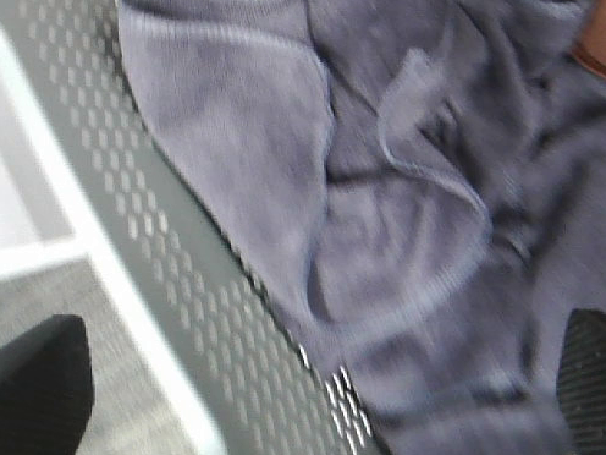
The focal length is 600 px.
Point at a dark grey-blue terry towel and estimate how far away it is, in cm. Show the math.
Position in the image: (369, 98)
Edge pixels: (256, 271), (595, 77)
Span in the image = sqrt((595 - 256)**2 + (271 - 77)**2) = 391 px
True span ~ 17.5 cm
Depth = focal length * true span / span in the image = 600 * 17.5 / 391 = 26.9 cm
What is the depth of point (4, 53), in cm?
24.4
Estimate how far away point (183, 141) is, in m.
0.286
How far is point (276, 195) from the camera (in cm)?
29.0
